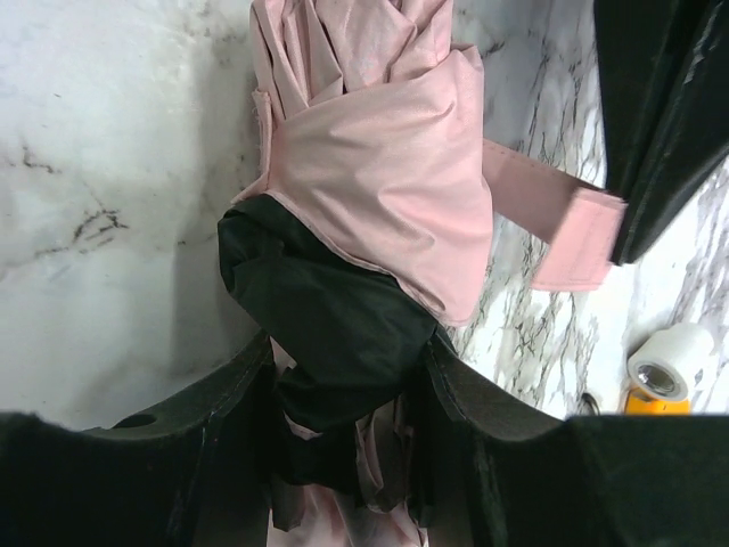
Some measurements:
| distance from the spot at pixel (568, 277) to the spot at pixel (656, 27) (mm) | 69 |
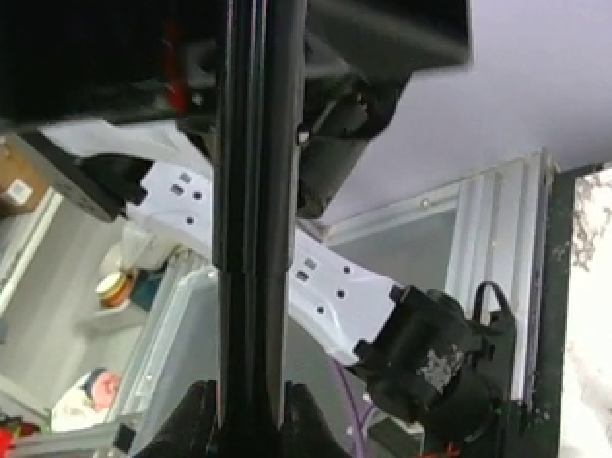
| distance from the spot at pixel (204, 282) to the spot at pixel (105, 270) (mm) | 1814 |
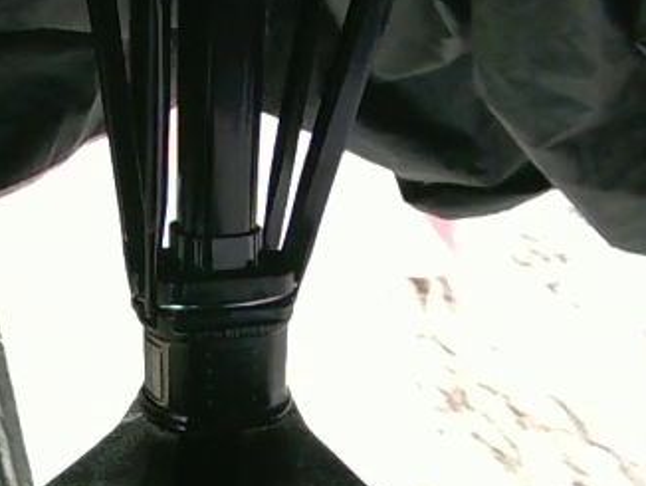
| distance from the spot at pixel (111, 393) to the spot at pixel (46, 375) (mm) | 63 |
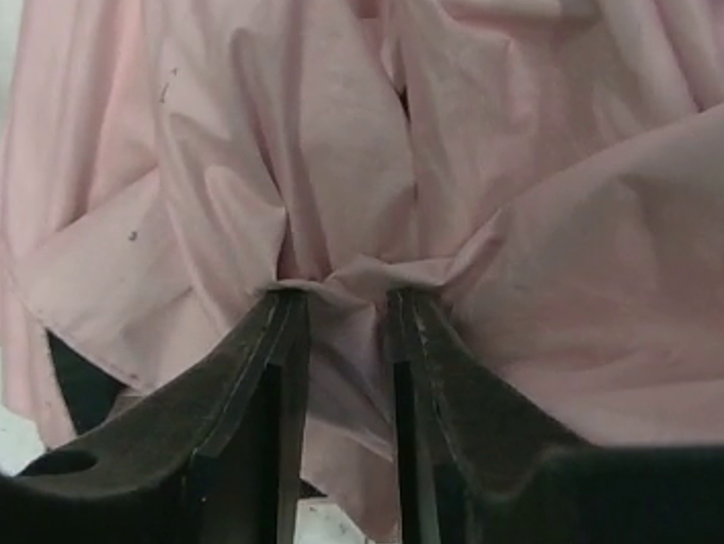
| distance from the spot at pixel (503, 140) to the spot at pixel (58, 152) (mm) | 86 |
